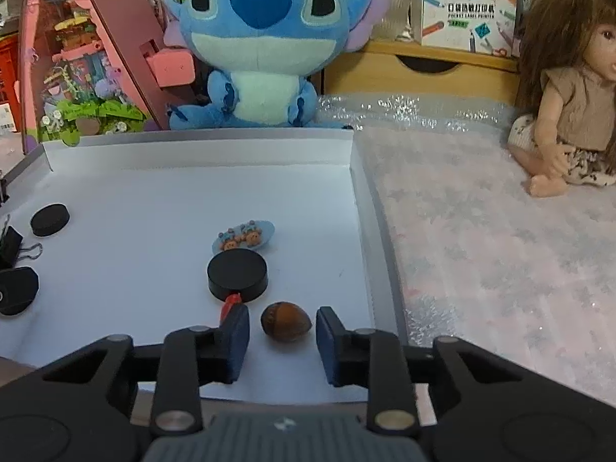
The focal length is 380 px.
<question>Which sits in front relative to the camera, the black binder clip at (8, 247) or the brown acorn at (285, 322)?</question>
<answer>brown acorn</answer>
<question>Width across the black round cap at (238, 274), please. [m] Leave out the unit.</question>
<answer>0.033</answer>
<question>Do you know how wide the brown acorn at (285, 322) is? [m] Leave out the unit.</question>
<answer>0.023</answer>
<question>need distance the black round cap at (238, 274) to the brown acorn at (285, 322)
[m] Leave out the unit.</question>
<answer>0.043</answer>
